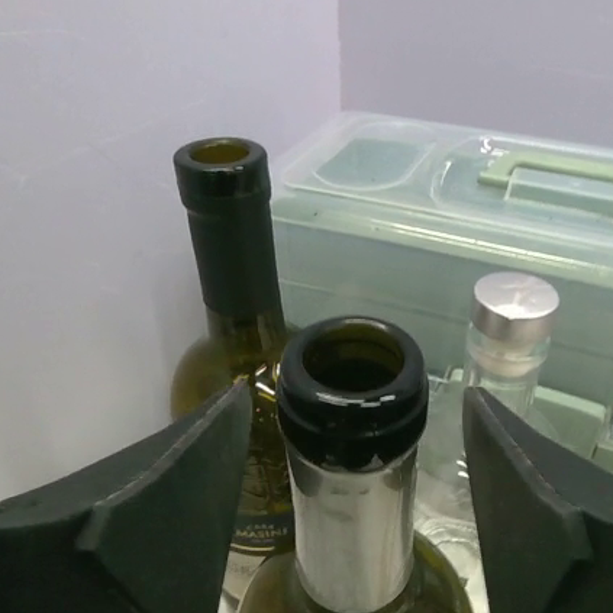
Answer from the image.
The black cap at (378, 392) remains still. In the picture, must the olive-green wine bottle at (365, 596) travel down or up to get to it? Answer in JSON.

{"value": "up"}

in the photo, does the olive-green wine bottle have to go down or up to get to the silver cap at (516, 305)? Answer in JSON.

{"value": "up"}

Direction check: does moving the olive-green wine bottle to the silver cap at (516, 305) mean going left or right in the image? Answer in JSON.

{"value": "right"}

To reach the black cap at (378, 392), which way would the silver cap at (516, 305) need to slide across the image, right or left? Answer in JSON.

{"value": "left"}

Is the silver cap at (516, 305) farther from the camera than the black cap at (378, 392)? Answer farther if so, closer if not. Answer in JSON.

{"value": "farther"}

